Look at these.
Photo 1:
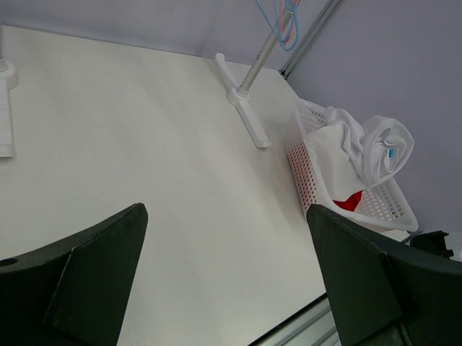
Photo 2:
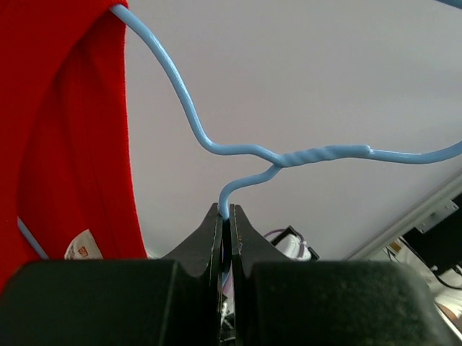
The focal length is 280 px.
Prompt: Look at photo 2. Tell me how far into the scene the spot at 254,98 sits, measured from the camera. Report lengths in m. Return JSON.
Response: {"answer_m": 0.657}

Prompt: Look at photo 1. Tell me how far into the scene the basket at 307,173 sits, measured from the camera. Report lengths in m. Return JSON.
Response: {"answer_m": 0.591}

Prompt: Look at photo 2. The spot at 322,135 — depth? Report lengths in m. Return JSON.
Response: {"answer_m": 0.658}

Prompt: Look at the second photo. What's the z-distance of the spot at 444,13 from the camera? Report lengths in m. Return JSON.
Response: {"answer_m": 0.538}

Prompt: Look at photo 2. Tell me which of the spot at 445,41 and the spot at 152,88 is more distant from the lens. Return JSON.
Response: {"answer": "spot at 152,88"}

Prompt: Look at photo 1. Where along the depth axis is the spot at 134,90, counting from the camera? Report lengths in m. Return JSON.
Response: {"answer_m": 0.604}

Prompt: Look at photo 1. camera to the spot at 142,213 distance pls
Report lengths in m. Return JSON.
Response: {"answer_m": 0.143}

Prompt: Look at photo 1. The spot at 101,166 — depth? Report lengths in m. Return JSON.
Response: {"answer_m": 0.451}

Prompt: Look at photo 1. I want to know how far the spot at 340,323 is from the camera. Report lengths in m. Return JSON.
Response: {"answer_m": 0.111}

